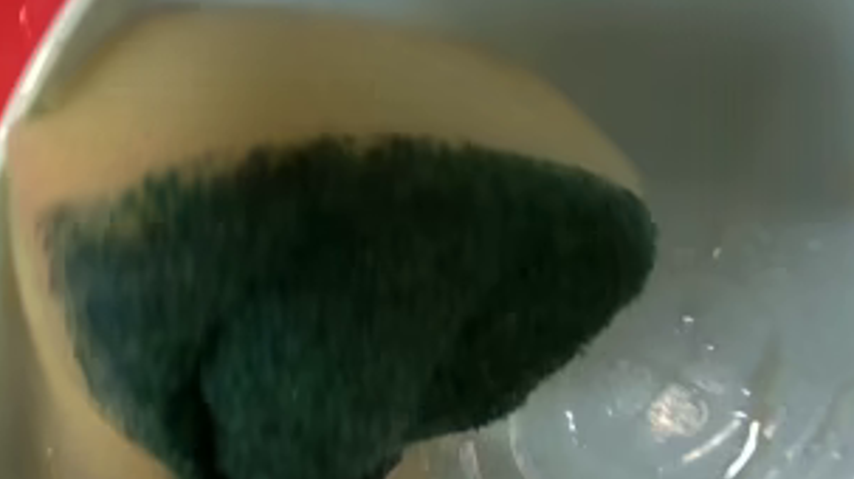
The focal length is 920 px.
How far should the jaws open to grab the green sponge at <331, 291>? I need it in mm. approx. 32 millimetres
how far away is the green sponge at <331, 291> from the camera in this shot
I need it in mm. approx. 86 millimetres
